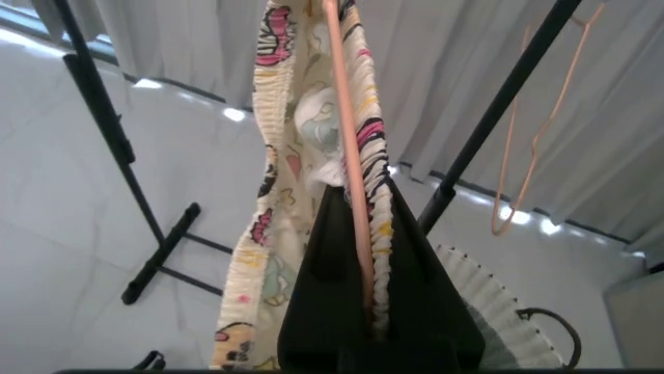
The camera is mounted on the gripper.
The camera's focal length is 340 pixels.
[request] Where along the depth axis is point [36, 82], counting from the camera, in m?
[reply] 1.564 m.
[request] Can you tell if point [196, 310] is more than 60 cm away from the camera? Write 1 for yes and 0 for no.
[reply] 1
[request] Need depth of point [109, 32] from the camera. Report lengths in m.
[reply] Its depth is about 1.481 m.
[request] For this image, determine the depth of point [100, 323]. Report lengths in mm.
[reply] Around 999 mm.
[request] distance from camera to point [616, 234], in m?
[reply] About 1.536 m.
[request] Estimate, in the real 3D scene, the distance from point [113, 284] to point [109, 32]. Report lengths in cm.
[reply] 111.5 cm or so.
